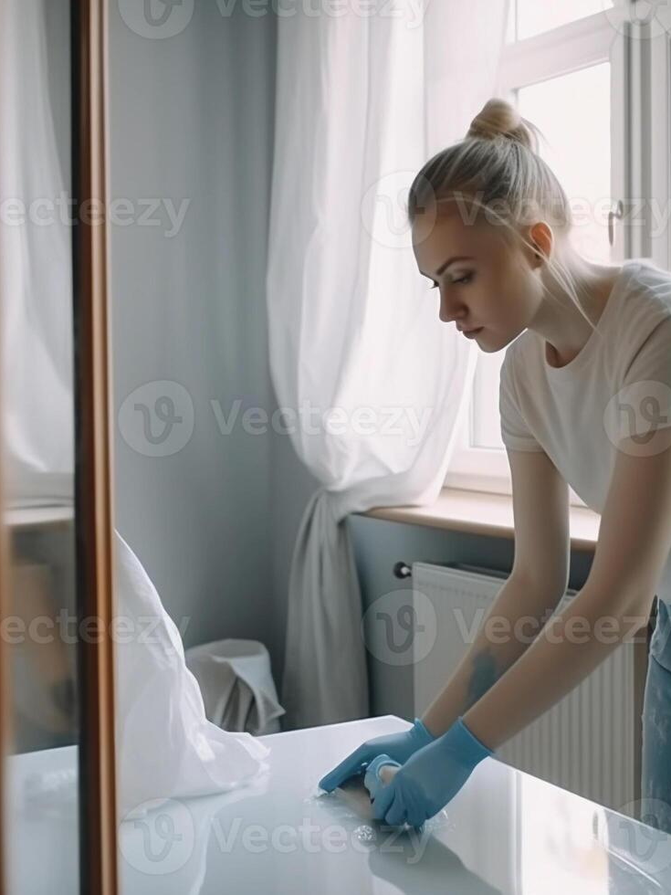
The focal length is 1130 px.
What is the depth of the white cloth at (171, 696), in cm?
95.8
